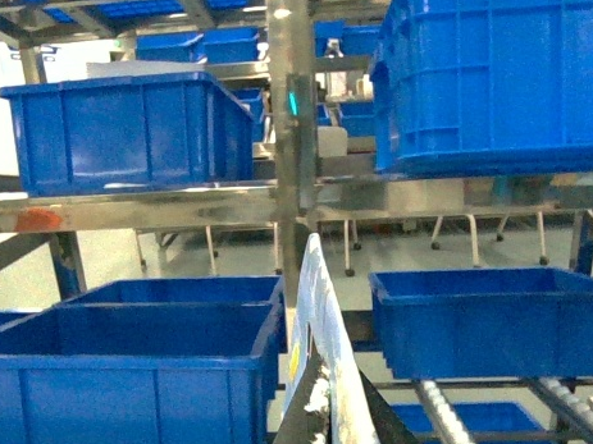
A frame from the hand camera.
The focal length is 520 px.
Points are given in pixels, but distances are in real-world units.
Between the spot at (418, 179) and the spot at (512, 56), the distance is 14 centimetres.
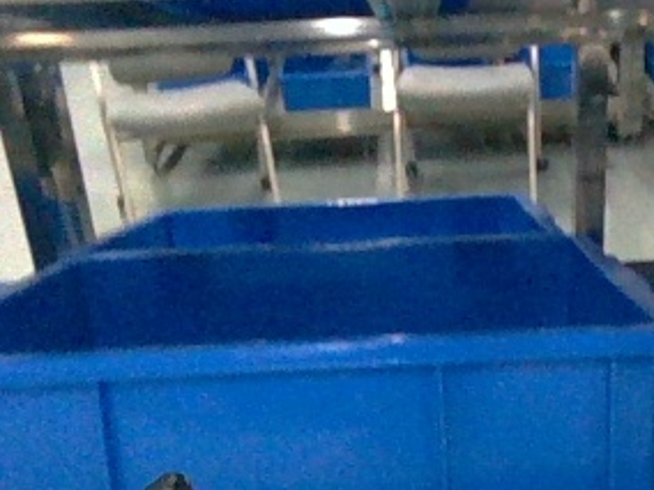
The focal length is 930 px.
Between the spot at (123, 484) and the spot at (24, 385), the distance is 8 centimetres.
